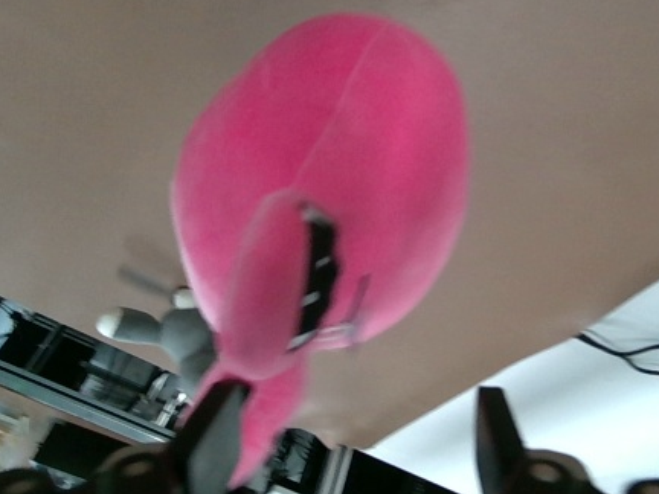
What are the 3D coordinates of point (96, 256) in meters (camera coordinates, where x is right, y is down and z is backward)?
(-0.374, 0.014, -1.004)

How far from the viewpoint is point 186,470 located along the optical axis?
0.426ft

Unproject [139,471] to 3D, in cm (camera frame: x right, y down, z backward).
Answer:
(-3.6, 4.3, -12.1)

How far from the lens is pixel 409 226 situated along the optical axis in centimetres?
21.0

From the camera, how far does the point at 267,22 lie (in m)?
0.557

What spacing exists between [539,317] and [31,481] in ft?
2.514

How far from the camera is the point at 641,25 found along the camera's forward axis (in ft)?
1.472

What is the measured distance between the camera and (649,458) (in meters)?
1.044

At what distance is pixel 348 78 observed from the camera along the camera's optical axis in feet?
0.706

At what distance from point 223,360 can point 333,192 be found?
6.3 centimetres

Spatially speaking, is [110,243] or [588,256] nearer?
[588,256]

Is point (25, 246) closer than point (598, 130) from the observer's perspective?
No

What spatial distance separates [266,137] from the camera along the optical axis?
0.701 ft

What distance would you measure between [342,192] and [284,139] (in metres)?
0.031

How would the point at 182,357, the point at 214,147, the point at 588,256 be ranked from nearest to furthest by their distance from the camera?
1. the point at 214,147
2. the point at 588,256
3. the point at 182,357

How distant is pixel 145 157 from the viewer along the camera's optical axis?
2.516 ft

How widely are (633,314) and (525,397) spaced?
304 mm

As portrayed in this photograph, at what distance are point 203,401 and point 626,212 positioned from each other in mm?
580

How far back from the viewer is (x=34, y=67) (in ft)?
2.289

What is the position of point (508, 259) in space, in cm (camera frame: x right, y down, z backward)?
(22.5, 1.6, -72.5)

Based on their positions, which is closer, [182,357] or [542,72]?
[542,72]

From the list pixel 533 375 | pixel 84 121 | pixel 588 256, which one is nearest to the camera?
pixel 588 256

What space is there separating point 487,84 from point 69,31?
0.439 meters
